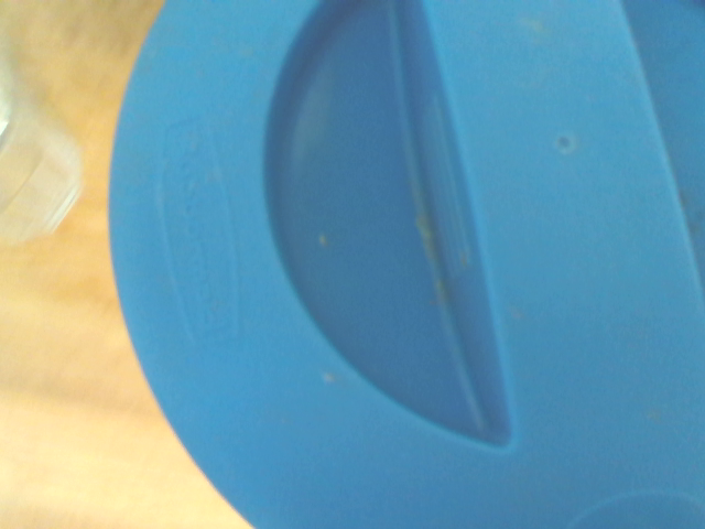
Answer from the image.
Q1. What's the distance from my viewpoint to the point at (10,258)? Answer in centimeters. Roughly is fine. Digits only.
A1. 39

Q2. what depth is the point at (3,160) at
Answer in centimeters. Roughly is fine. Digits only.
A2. 39

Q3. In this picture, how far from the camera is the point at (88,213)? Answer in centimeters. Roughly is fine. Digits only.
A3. 40

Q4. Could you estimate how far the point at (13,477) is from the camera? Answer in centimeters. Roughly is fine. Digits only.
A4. 39

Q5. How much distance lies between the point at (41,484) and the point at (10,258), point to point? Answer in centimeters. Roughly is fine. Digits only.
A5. 13

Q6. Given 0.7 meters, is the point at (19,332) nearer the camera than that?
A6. yes

